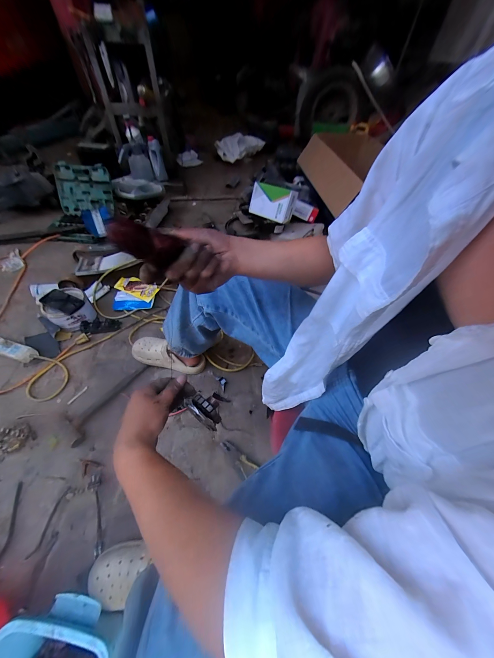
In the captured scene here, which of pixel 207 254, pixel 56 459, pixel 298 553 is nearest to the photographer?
pixel 298 553

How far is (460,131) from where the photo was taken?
0.19 metres

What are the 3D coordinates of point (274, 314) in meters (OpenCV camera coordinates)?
(0.058, -0.030, 0.481)

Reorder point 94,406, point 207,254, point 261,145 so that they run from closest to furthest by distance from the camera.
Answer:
point 207,254 → point 94,406 → point 261,145

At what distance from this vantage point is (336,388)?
41.0cm

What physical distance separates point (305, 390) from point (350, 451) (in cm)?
14.3

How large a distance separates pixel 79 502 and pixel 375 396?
763mm

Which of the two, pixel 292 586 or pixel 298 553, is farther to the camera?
pixel 298 553

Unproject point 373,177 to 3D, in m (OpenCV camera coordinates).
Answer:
(0.144, -0.173, 0.264)

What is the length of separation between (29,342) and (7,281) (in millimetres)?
437

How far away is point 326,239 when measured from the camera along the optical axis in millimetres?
397

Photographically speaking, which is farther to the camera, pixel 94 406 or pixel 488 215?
pixel 94 406

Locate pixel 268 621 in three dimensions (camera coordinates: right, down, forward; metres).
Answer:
(0.013, 0.184, 0.145)

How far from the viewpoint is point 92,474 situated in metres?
0.63

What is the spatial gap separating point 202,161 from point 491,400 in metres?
2.48

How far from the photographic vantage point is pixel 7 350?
0.80m

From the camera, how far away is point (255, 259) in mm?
332

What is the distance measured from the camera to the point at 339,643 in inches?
4.85

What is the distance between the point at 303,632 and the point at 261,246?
0.36 meters

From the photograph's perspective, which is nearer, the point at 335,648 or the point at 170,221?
the point at 335,648

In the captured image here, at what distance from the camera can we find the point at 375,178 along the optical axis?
263mm

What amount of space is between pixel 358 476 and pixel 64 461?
0.75 meters

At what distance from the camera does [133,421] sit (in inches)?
11.53
